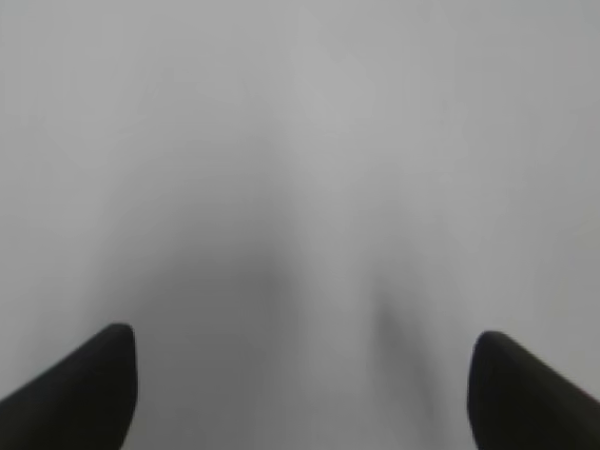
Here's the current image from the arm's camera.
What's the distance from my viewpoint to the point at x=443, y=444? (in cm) In this image, the depth of the point at x=443, y=444 is roughly 17.9 cm.
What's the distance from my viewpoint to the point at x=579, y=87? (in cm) In this image, the depth of the point at x=579, y=87 is roughly 24.0 cm.
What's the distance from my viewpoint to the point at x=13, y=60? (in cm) In this image, the depth of the point at x=13, y=60 is roughly 26.2 cm.
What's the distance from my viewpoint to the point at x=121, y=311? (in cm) In this image, the depth of the point at x=121, y=311 is roughly 20.3 cm.
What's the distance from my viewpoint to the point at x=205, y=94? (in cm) In this image, the depth of the point at x=205, y=94 is roughly 24.8 cm.
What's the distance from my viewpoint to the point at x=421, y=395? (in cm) In this image, the depth of the point at x=421, y=395 is roughly 18.6 cm.
